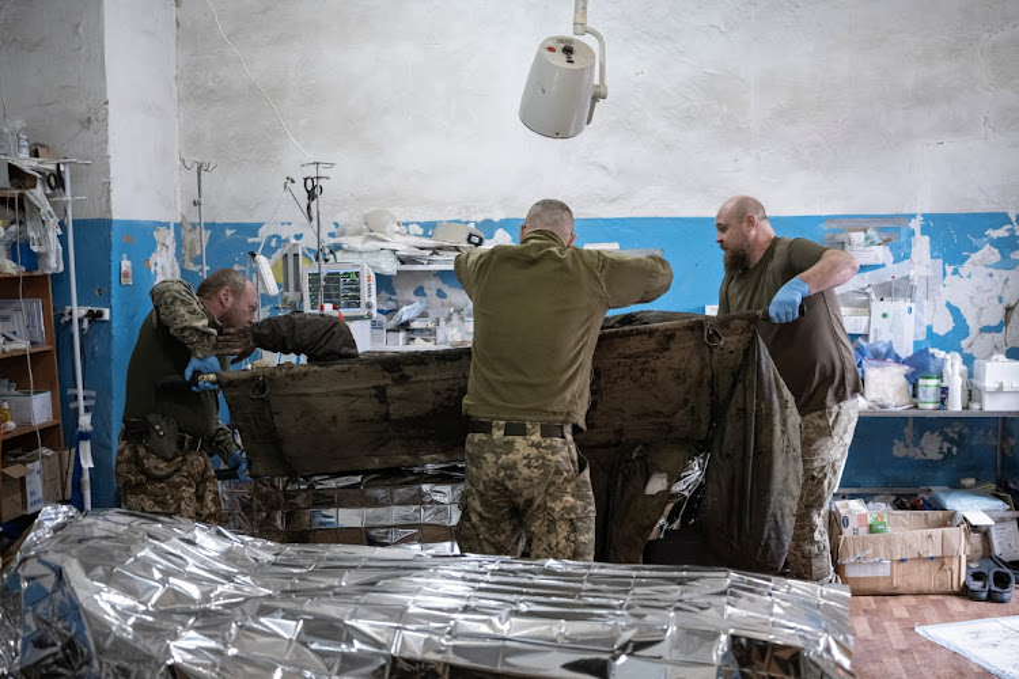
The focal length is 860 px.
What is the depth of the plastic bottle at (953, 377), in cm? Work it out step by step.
Edges: (954, 351), (954, 410)
Physical size ≈ 30.6 cm
Size in pixels = 410 − 351 = 59 px
Depth = focal length × physical size ÷ size in pixels = 860 × 30.6 ÷ 59 = 446.0 cm
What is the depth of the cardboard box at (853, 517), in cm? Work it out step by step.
Edges: (852, 499), (852, 535)
Physical size ≈ 17.3 cm
Size in pixels = 535 − 499 = 36 px
Depth = focal length × physical size ÷ size in pixels = 860 × 17.3 ÷ 36 = 413.3 cm
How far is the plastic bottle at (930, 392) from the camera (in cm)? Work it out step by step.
Edges: (928, 375), (928, 409)
Physical size ≈ 18.1 cm
Size in pixels = 409 − 375 = 34 px
Depth = focal length × physical size ÷ size in pixels = 860 × 18.1 ÷ 34 = 457.8 cm
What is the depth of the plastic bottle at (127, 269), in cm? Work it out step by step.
Edges: (125, 253), (125, 285)
Physical size ≈ 17.2 cm
Size in pixels = 285 − 253 = 32 px
Depth = focal length × physical size ÷ size in pixels = 860 × 17.2 ÷ 32 = 462.2 cm
